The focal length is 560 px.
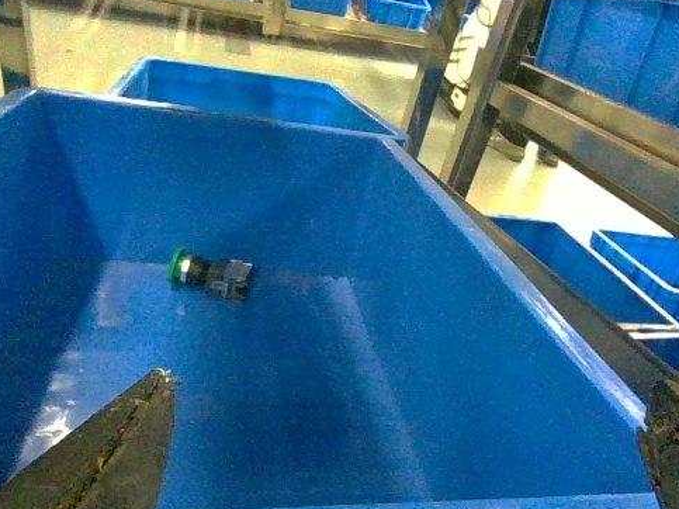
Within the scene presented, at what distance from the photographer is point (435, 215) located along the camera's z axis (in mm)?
431

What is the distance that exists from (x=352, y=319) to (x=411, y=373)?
0.142m

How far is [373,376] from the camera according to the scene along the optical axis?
0.502 m

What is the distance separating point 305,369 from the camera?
498 mm

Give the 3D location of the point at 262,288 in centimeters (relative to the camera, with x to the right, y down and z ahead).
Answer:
(-8.1, 3.6, 59.6)

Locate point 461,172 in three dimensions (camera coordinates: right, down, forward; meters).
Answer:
(0.226, -0.152, 1.047)

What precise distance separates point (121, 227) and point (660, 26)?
0.765 metres

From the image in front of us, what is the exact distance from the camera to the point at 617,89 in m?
0.865

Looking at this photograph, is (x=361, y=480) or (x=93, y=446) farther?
(x=361, y=480)

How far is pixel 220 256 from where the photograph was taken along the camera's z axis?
2.007 ft

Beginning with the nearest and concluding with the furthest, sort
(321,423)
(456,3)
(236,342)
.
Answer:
1. (321,423)
2. (236,342)
3. (456,3)

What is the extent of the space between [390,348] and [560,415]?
0.245 metres

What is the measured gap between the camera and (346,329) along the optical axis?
22.06 inches

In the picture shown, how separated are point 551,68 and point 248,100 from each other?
1.813ft

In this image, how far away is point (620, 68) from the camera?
0.861m

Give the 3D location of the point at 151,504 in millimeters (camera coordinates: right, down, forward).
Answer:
(-31, 41, 93)

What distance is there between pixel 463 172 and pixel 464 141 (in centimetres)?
6.1

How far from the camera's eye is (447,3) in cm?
90.1

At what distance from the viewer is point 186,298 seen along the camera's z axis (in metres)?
0.555

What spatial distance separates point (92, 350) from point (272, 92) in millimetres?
614

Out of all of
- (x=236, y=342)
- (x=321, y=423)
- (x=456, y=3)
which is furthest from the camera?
(x=456, y=3)

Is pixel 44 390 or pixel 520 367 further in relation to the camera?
pixel 44 390

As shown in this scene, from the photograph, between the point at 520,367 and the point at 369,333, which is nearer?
the point at 520,367
